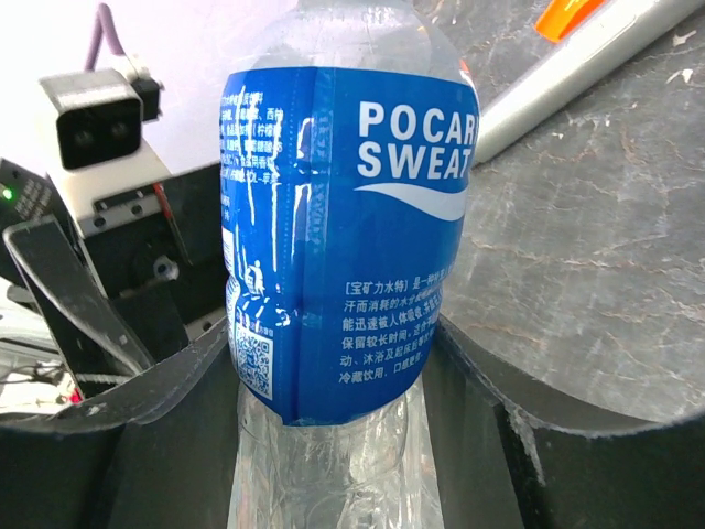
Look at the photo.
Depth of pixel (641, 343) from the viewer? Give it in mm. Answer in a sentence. Pixel (641, 343) is at a depth of 219 mm.
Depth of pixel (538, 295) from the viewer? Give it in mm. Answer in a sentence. Pixel (538, 295) is at a depth of 278 mm.
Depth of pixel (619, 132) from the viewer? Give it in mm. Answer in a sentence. Pixel (619, 132) is at a depth of 269 mm.
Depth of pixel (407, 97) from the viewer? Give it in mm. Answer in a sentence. Pixel (407, 97) is at a depth of 84 mm.
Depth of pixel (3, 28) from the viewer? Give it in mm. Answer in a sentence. Pixel (3, 28) is at a depth of 600 mm.
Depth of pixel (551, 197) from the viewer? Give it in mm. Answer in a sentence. Pixel (551, 197) is at a depth of 295 mm.
